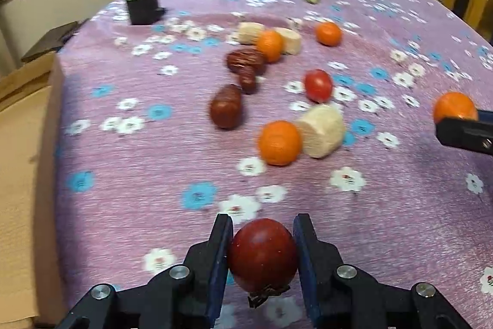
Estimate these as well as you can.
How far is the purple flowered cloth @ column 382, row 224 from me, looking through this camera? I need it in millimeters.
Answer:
167 mm.
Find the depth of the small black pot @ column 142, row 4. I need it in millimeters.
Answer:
345 mm.
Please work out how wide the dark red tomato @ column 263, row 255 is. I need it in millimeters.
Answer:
29 mm.
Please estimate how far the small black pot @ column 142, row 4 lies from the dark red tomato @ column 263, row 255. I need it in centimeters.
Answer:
41.9 cm.
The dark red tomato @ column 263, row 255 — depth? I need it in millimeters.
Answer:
94 mm.
